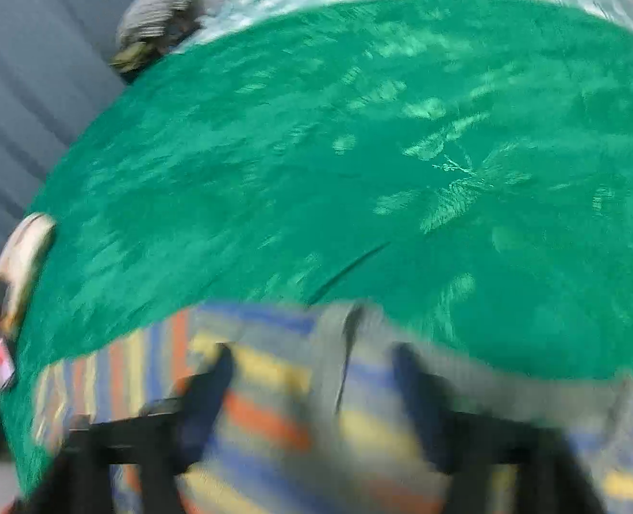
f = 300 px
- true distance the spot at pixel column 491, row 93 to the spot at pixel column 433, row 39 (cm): 14.6
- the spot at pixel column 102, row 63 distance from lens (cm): 114.1
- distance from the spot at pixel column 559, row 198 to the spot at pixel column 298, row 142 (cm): 19.6
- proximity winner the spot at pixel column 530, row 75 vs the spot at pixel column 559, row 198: spot at pixel column 559, row 198
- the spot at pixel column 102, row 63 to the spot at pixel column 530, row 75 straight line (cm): 203.9
